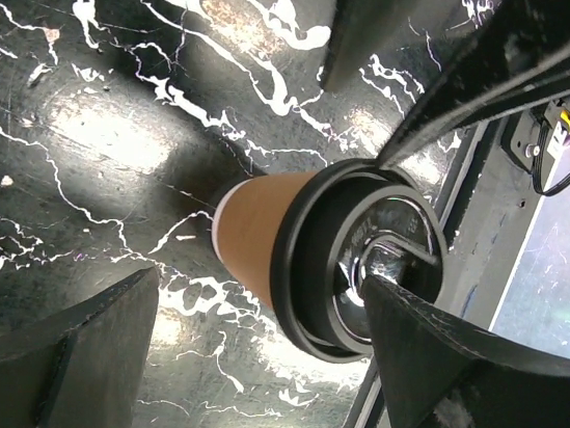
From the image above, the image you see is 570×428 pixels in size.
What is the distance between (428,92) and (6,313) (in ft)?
0.653

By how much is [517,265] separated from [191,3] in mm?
420

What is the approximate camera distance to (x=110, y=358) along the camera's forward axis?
0.325ft

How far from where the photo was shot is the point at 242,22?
0.736ft

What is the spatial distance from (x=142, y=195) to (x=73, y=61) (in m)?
0.069

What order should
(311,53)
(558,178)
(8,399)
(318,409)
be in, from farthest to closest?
(558,178) → (318,409) → (311,53) → (8,399)

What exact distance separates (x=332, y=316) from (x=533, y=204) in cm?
38.6

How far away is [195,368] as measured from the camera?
0.796ft

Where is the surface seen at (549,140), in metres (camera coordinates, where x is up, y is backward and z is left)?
(0.075, -0.426, -0.271)

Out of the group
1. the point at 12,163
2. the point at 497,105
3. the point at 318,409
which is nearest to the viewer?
the point at 497,105

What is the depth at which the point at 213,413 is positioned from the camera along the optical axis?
0.256 metres

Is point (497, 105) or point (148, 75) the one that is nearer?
point (497, 105)

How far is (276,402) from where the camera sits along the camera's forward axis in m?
0.286

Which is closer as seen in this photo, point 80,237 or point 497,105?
point 497,105

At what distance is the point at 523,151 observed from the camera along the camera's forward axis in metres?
0.400

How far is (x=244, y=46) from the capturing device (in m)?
0.227

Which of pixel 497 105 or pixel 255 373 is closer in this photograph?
pixel 497 105

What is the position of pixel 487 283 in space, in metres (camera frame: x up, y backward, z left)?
(-0.071, -0.420, -0.208)

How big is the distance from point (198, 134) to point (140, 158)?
0.113 ft

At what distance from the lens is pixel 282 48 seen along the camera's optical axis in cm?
24.2

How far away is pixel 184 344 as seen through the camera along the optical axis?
236 millimetres

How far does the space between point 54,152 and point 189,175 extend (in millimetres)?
67

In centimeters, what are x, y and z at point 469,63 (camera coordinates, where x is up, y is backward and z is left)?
(3.9, -10.7, -4.8)
